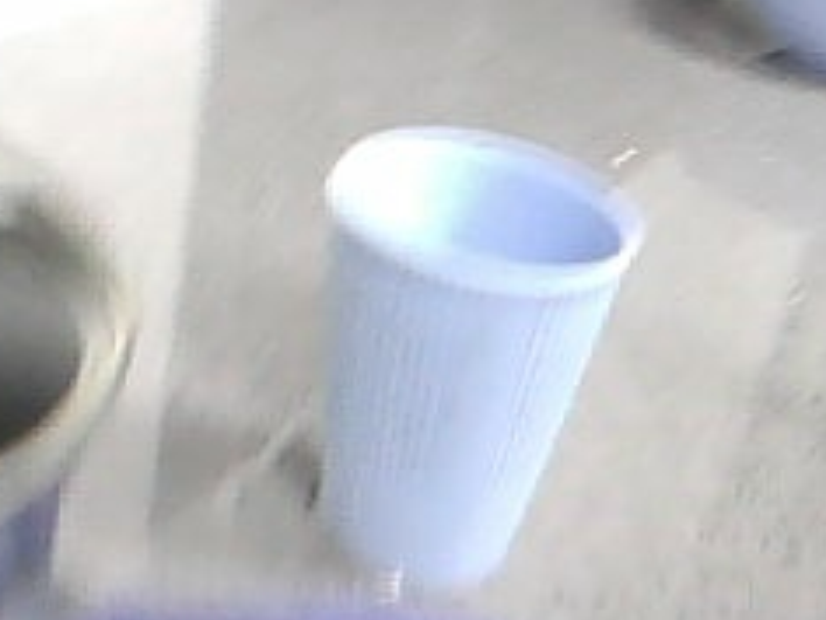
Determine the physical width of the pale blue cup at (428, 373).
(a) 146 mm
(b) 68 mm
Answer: (b)
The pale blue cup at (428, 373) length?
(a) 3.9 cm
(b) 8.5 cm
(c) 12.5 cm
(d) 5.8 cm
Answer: (c)
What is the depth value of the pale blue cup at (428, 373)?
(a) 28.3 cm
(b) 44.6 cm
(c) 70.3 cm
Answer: (b)
